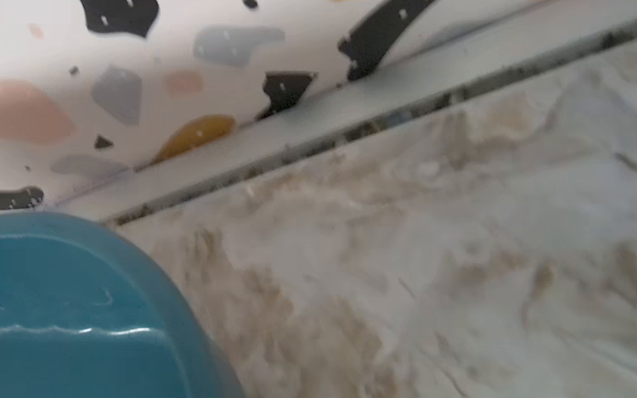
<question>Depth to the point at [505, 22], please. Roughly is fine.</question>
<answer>0.23 m</answer>
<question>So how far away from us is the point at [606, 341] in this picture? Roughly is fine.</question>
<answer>0.16 m</answer>
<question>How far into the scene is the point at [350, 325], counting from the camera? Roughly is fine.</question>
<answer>0.19 m</answer>
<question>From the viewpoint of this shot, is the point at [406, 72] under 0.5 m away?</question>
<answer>yes</answer>
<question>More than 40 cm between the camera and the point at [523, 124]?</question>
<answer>no</answer>
